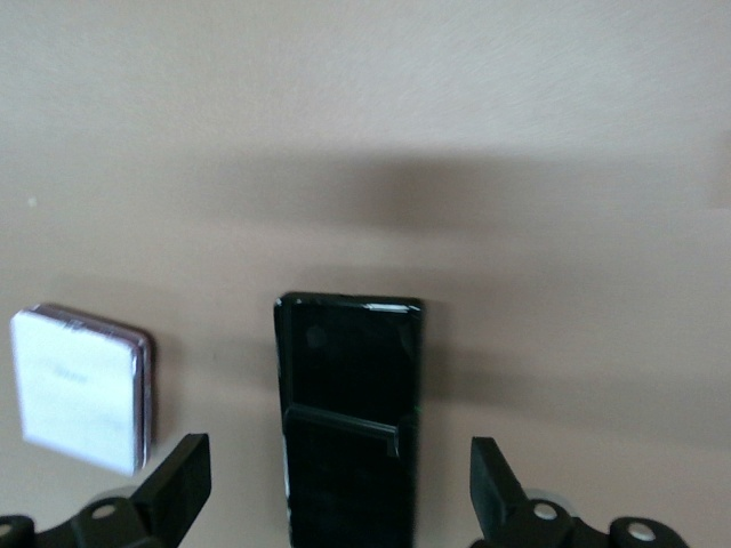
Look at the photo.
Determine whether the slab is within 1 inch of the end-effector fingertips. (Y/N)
N
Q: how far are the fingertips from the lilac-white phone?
6.5 inches
